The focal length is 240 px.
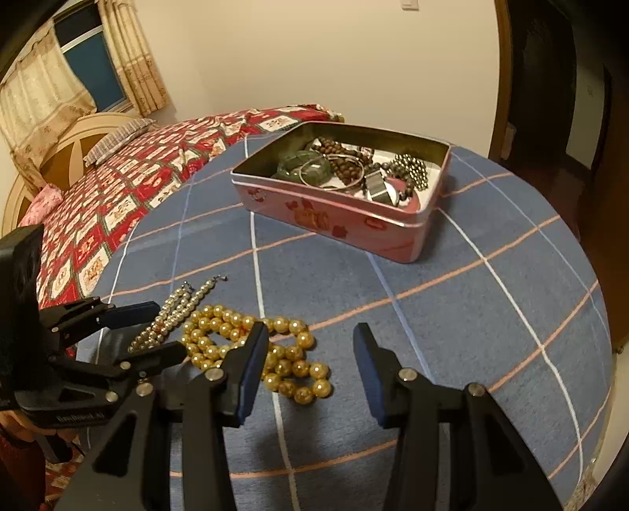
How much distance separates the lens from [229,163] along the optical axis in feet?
1.081

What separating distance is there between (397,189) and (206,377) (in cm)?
22.6

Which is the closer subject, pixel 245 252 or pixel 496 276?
pixel 496 276

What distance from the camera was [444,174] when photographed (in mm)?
188

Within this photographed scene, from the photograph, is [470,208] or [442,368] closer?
[442,368]

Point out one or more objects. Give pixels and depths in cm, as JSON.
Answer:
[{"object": "red patterned quilt", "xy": [129, 185], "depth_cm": 42.2}, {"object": "round table", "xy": [491, 314], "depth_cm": 13.0}, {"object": "open pink tin", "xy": [338, 212], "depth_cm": 17.6}]

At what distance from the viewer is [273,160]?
27.3 centimetres

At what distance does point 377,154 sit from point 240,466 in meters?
0.332

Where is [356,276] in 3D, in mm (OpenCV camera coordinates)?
(37, 6, 175)

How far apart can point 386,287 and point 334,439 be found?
0.106 m

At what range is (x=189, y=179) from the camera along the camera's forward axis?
12.94 inches

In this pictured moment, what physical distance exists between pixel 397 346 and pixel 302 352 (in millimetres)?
59

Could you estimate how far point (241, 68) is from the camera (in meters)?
1.320

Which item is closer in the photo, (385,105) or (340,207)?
(340,207)

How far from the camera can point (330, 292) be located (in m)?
0.171

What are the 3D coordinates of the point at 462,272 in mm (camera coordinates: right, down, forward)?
(119, 3, 157)

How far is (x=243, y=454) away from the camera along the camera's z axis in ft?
0.350

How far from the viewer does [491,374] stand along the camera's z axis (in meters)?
0.106
